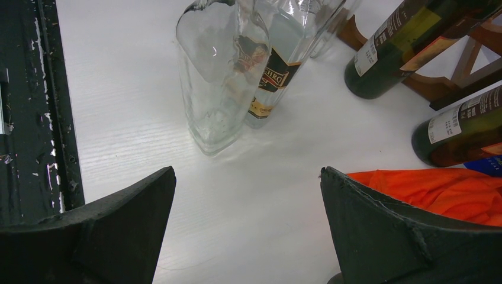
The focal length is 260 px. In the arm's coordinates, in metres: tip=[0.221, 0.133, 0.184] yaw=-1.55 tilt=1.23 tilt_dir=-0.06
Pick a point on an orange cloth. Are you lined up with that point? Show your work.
Orange cloth: at (457, 193)
Going straight down, the gripper lands at: (220, 203)
Error right in the image: about 0.297 m
Error up in the image: about 0.011 m
Image right, in the arm's axes = (cos(yaw), sin(yaw)) = (cos(-1.55), sin(-1.55)) = (0.021, -1.000)
Image up, in the arm's axes = (-sin(yaw), cos(yaw)) = (1.000, 0.021)
Move = error right * image right + error up * image up = 0.297 * (0.021, -1.000) + 0.011 * (1.000, 0.021) = (0.017, -0.297) m
Goal = tip + move = (0.221, 0.133) + (0.017, -0.297) = (0.238, -0.164) m
Distance to move = sqrt(0.017^2 + (-0.297)^2) = 0.297 m
Lined up (within 0.02 m)? 0.297 >= 0.02, so no
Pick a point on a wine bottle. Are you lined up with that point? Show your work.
Wine bottle: at (457, 138)
Going straight down, the gripper lands at: (220, 203)
Error right in the image: about 0.288 m
Error up in the image: about 0.076 m
Image right, in the arm's axes = (cos(yaw), sin(yaw)) = (cos(-1.55), sin(-1.55)) = (0.021, -1.000)
Image up, in the arm's axes = (-sin(yaw), cos(yaw)) = (1.000, 0.021)
Move = error right * image right + error up * image up = 0.288 * (0.021, -1.000) + 0.076 * (1.000, 0.021) = (0.082, -0.286) m
Goal = tip + move = (0.221, 0.133) + (0.082, -0.286) = (0.303, -0.153) m
Distance to move = sqrt(0.082^2 + (-0.286)^2) = 0.298 m
Lined up (within 0.02 m)? 0.298 >= 0.02, so no
